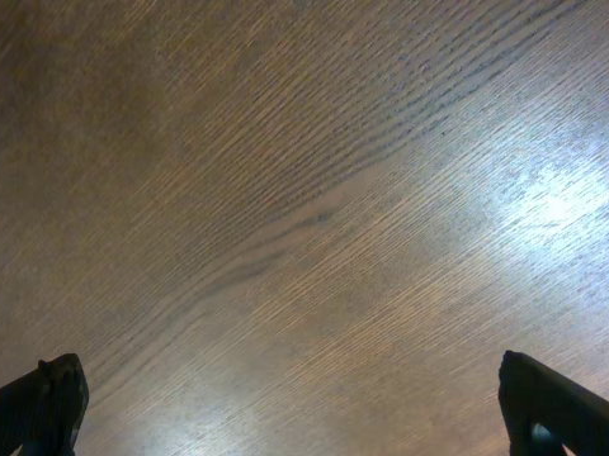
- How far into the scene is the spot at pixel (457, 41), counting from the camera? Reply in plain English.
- From where the picture was taken, the spot at pixel (457, 41) is about 0.199 metres away.
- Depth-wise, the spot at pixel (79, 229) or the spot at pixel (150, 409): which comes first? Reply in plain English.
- Between the spot at pixel (79, 229) and the spot at pixel (150, 409), the one closer to the camera is the spot at pixel (79, 229).
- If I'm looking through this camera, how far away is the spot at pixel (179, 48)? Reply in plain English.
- The camera is separated from the spot at pixel (179, 48) by 0.192 metres.
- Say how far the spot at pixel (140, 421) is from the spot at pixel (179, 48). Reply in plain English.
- The segment joining the spot at pixel (140, 421) and the spot at pixel (179, 48) has a length of 0.252 metres.
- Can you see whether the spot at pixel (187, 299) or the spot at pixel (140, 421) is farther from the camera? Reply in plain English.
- Between the spot at pixel (187, 299) and the spot at pixel (140, 421), the more distant from the lens is the spot at pixel (140, 421).
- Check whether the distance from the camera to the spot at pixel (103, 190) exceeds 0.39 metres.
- no
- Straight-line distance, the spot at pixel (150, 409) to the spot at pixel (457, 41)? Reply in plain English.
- Straight-line distance, the spot at pixel (150, 409) to the spot at pixel (457, 41): 0.297 metres.
